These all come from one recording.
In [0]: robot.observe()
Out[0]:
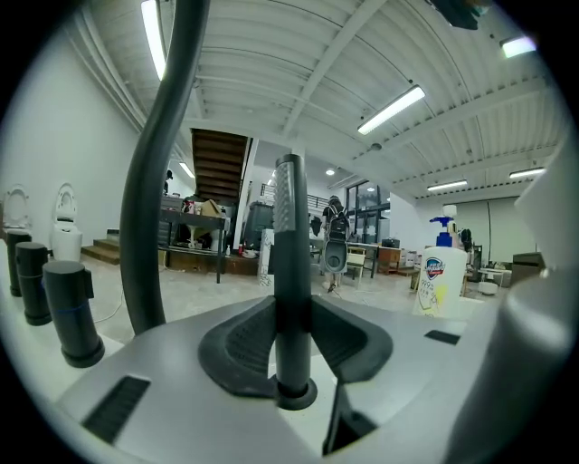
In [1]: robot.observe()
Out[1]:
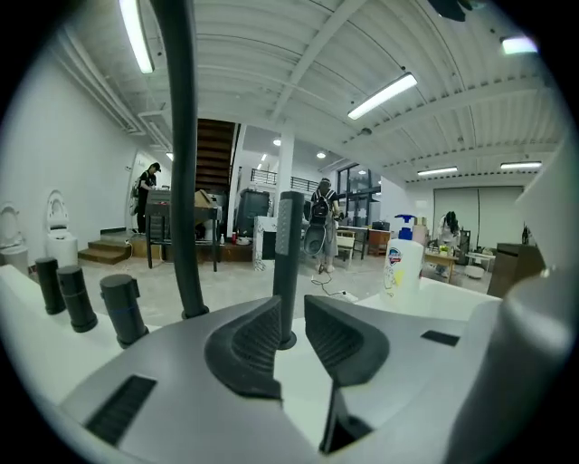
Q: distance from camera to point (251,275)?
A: 1.73m
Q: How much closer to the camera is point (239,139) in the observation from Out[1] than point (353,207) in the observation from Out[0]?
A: 4.50m
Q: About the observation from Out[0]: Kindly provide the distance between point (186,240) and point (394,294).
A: 3.39m
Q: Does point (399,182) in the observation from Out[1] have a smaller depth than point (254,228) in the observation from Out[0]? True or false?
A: False
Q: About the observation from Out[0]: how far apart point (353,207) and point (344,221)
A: 5.74m
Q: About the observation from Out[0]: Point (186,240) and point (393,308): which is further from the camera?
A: Point (186,240)
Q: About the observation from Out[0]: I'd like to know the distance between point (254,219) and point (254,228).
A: 0.17m
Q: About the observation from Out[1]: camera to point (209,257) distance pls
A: 2.02m
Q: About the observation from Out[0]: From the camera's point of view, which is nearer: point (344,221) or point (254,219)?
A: Point (344,221)
